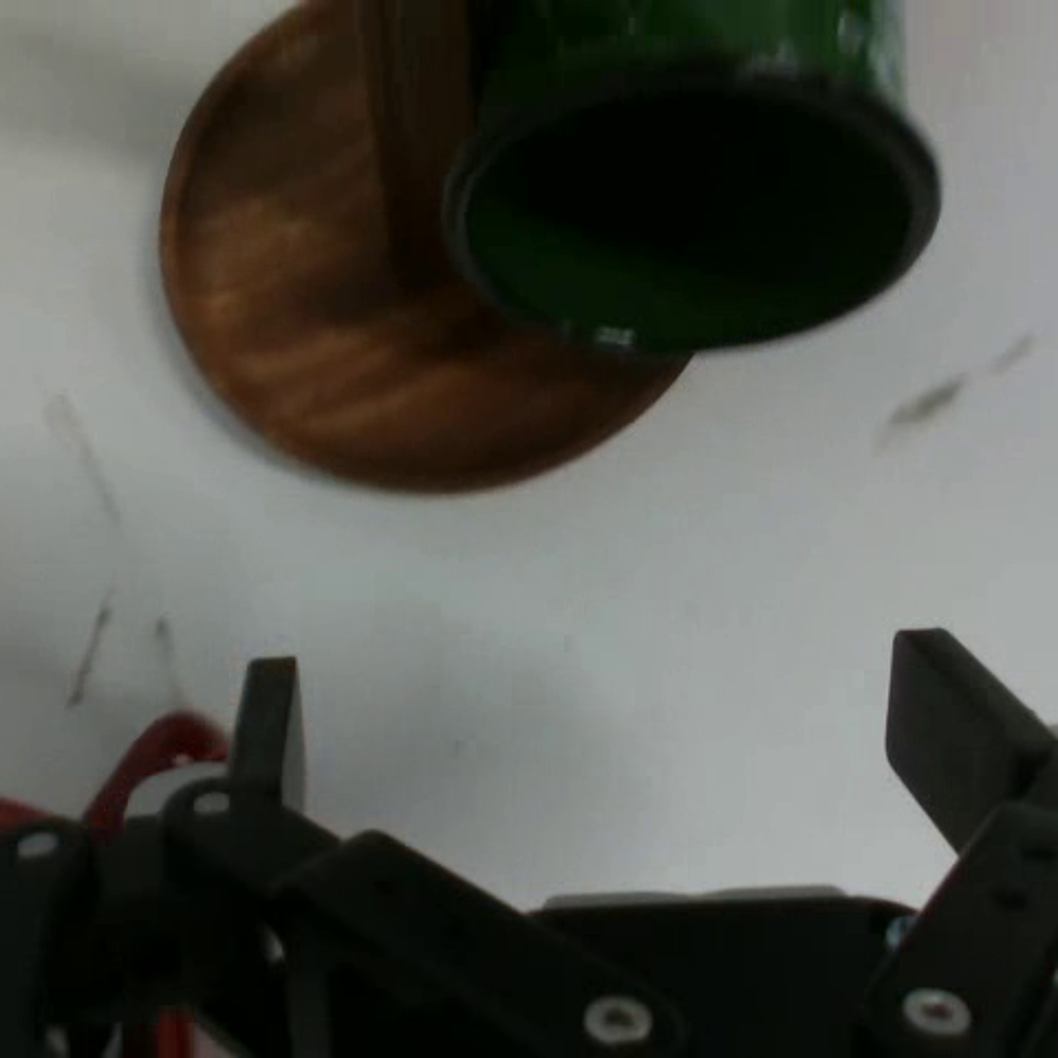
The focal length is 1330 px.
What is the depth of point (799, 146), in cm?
25.3
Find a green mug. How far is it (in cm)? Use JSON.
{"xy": [686, 175], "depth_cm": 27.5}
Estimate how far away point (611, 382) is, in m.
0.304
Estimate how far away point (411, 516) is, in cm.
31.4
